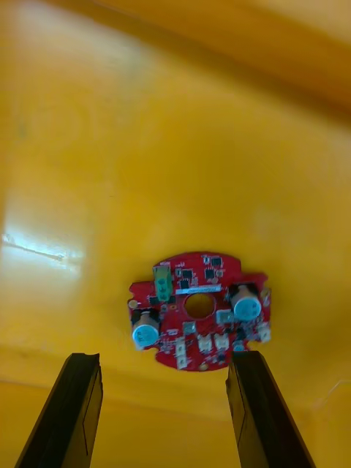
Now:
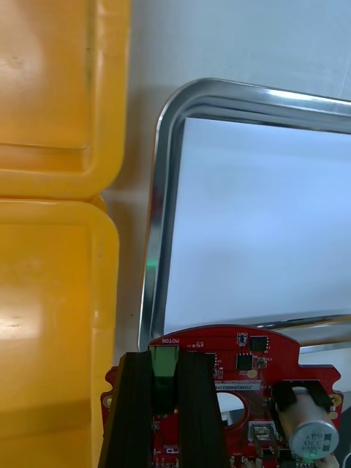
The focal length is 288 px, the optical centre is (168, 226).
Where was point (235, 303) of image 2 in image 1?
out of view
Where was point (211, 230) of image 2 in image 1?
out of view
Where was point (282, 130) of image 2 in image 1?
out of view
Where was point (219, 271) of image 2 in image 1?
out of view
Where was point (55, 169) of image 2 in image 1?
out of view
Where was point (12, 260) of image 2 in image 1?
out of view
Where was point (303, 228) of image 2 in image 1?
out of view
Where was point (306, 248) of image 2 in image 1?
out of view
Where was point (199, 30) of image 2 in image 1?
out of view
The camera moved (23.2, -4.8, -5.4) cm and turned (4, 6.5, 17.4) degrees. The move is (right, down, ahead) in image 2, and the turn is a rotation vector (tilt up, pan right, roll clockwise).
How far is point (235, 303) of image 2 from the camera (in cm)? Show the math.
In image 1: out of view, so can't triangulate
Depth by eye ≈ 30.8 cm
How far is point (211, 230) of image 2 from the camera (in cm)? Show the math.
In image 1: out of view, so can't triangulate
Depth by eye ≈ 26.9 cm
